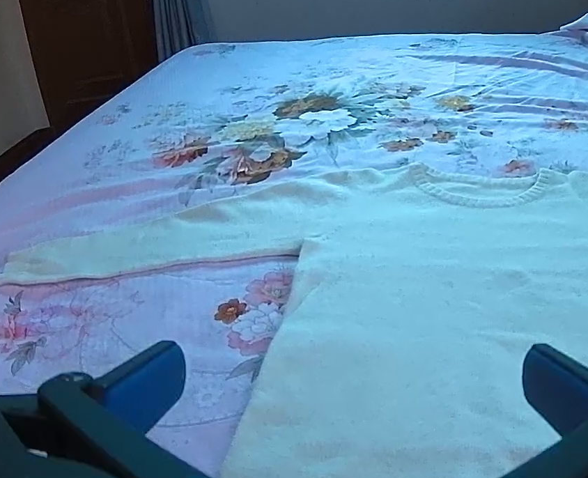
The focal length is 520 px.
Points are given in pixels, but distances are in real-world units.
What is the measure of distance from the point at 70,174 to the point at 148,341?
19.20 inches

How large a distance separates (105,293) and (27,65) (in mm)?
2617

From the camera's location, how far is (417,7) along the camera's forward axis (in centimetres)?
192.3

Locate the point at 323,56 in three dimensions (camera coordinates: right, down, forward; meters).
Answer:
(0.069, -0.466, 1.267)

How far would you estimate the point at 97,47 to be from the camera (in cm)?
237.1

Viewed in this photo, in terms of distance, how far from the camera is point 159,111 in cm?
103.5

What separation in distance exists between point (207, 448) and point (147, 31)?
228.2 centimetres

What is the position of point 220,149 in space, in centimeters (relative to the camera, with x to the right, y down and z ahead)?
(-11.8, -14.1, 81.0)

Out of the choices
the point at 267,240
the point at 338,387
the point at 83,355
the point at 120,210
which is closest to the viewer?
the point at 338,387

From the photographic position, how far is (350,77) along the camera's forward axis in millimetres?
1061

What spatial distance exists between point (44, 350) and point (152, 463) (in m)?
0.472

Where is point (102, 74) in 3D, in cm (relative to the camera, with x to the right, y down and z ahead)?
(-100.4, -82.5, 244.7)

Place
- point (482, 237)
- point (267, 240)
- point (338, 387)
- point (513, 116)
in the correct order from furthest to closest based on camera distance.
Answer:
point (513, 116) → point (267, 240) → point (482, 237) → point (338, 387)

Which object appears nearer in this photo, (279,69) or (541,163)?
(541,163)

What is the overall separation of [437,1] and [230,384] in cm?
194.2

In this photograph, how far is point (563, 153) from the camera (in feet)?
2.112

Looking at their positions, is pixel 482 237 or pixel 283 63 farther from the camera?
pixel 283 63

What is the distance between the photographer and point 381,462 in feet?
1.048

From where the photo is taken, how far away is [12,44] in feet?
8.038

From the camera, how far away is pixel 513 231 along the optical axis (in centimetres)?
51.0

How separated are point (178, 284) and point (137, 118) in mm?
609

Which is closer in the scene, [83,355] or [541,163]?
[83,355]

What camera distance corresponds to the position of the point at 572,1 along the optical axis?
173.5 centimetres
